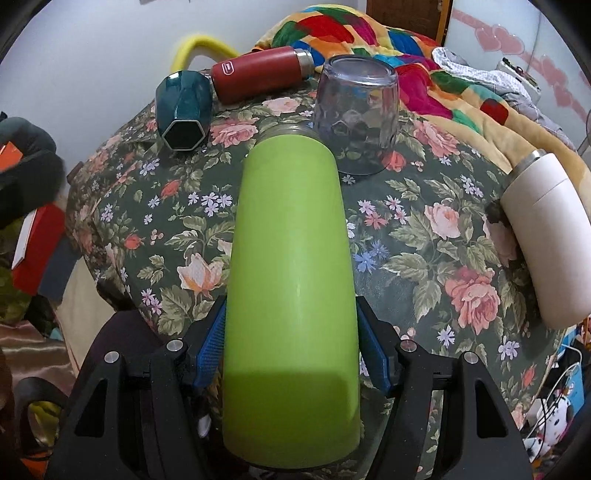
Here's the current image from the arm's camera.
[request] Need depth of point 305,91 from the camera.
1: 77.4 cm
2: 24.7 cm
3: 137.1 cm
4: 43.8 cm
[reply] 2
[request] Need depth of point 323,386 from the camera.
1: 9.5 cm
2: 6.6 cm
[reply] 2
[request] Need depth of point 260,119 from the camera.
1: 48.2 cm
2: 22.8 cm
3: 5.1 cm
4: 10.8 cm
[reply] 2
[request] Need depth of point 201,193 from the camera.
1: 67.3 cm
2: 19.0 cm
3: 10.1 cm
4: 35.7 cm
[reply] 2
